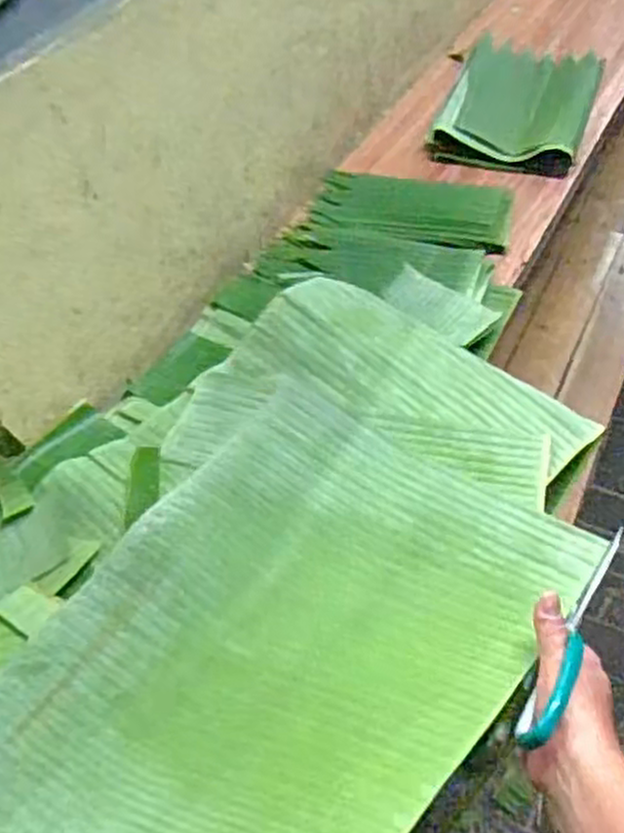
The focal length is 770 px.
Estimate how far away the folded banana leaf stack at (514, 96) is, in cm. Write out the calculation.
Opposite edges: (437, 112), (583, 136)
Actual span ≈ 22.0 cm
Span in the image = √((583 - 437)² + (136 - 112)²) = 148 px
Depth = focal length · actual span / span in the image = 770 · 22.0 / 148 = 114.5 cm
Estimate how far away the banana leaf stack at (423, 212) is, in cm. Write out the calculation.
Opposite edges: (318, 194), (511, 225)
Actual span ≈ 25.1 cm
Span in the image = √((511 - 318)² + (225 - 194)²) = 195 px
Depth = focal length · actual span / span in the image = 770 · 25.1 / 195 = 99.1 cm
